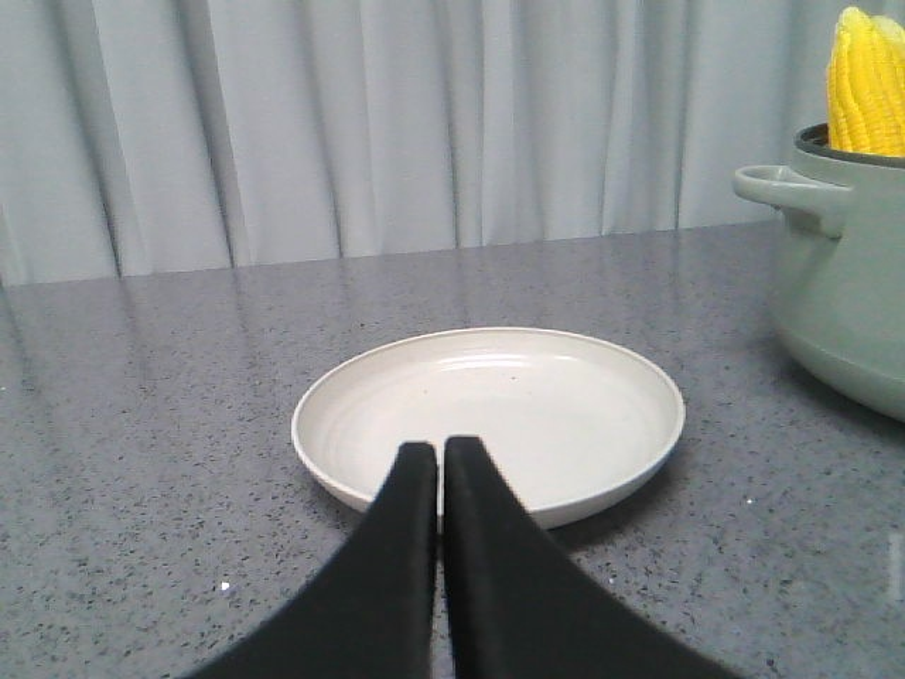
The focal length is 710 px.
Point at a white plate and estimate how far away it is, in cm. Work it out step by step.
Pixel: (488, 416)
Edges: (297, 404), (677, 441)
Apparent span = sqrt((677 - 297)^2 + (441 - 404)^2) = 382 px
Actual span: about 19.0 cm
Distance from the camera = focal length * actual span / apparent span = 710 * 19.0 / 382 = 35.3 cm
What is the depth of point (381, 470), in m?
0.348
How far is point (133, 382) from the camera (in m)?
0.497
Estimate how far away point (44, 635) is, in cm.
27.2
